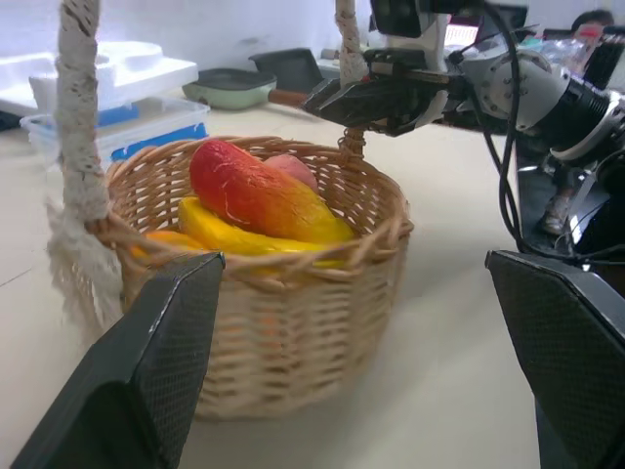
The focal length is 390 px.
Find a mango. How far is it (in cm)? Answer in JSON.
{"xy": [250, 194], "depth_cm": 24.1}
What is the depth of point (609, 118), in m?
0.318
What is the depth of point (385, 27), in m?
0.273
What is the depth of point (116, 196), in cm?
23.1
